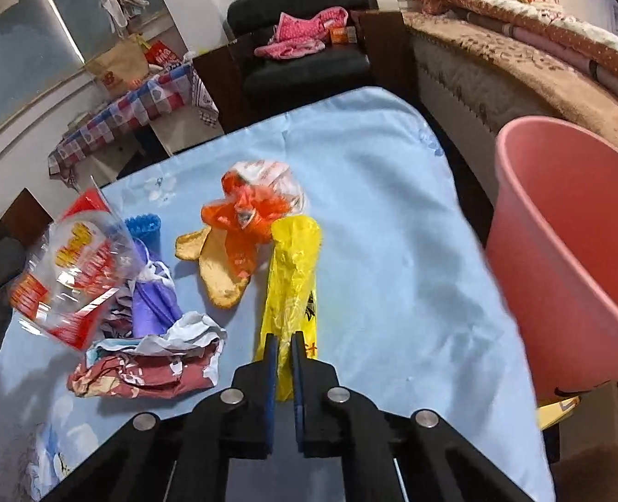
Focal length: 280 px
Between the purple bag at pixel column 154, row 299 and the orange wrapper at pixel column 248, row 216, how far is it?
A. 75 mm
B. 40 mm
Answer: A
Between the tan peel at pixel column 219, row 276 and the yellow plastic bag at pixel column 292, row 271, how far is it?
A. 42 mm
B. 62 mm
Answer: B
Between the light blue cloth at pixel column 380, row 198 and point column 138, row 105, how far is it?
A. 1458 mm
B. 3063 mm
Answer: A
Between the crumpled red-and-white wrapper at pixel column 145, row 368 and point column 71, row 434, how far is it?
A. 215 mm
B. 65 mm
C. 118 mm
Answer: C
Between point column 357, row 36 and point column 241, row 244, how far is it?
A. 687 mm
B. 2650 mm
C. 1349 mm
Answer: C
